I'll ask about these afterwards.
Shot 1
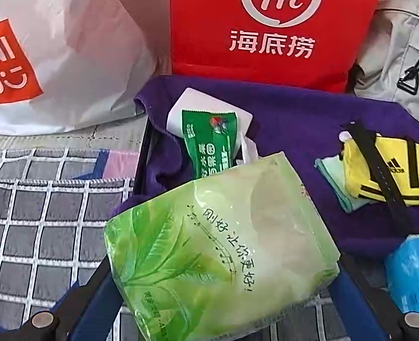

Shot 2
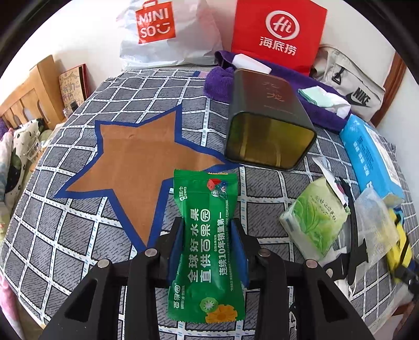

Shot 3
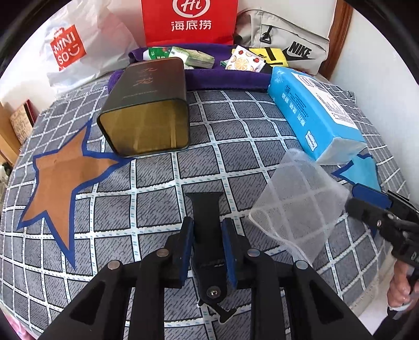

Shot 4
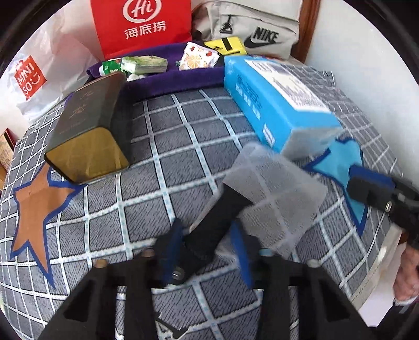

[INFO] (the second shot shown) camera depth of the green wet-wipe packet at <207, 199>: 5.0 inches
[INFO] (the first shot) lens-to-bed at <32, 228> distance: 10.4 inches
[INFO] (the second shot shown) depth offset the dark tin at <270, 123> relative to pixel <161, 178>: -1.1 inches
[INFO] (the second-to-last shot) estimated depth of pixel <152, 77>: 5.0 inches
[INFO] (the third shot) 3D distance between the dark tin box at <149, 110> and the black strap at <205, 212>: 3.7 inches
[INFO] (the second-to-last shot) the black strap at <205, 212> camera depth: 5.0 inches
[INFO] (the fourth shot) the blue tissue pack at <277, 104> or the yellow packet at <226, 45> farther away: the yellow packet
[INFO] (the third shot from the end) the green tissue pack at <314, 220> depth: 4.2 inches
